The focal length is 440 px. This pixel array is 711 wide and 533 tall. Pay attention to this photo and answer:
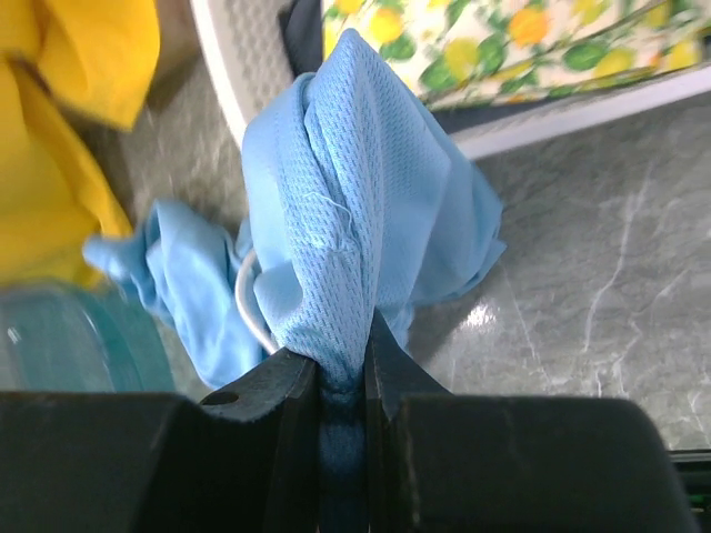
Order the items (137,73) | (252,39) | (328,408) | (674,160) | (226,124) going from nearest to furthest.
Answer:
(328,408), (674,160), (252,39), (137,73), (226,124)

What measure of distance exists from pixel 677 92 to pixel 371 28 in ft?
0.572

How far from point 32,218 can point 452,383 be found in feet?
1.370

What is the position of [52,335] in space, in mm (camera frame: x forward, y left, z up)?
(569, 410, -95)

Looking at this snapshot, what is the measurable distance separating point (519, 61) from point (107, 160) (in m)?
0.421

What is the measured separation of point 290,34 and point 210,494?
0.336m

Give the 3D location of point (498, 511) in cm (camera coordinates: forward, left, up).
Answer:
(2.9, -0.9, -1.6)

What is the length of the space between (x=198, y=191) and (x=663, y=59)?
0.373 m

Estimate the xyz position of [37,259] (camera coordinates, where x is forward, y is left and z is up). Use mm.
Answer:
(421, 318, 5)

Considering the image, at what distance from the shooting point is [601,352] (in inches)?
11.79

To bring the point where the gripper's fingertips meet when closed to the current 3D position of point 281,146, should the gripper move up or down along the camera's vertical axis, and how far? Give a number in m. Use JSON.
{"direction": "up", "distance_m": 0.050}

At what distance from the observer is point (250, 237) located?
0.375 m

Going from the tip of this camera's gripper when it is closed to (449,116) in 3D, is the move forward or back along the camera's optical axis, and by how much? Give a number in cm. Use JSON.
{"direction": "forward", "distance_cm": 14.5}

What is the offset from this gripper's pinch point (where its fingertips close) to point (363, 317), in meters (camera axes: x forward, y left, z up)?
(-0.042, -0.005, 0.006)

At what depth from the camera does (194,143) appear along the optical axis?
411 millimetres

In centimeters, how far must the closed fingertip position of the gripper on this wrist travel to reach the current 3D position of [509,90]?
19.4

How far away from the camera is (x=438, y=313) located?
13.51 inches

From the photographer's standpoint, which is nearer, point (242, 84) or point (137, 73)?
point (242, 84)

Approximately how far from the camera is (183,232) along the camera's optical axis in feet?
1.216

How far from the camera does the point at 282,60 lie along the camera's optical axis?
0.323 meters

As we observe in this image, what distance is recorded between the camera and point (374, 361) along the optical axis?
9.5 cm

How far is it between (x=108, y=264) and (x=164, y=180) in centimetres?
10.1

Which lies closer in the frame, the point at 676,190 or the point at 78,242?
the point at 676,190

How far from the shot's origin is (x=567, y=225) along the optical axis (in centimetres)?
29.3

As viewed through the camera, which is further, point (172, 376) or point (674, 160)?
point (172, 376)

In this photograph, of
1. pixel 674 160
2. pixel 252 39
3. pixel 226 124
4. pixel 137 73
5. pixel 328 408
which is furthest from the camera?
pixel 226 124

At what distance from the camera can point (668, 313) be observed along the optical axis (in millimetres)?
279
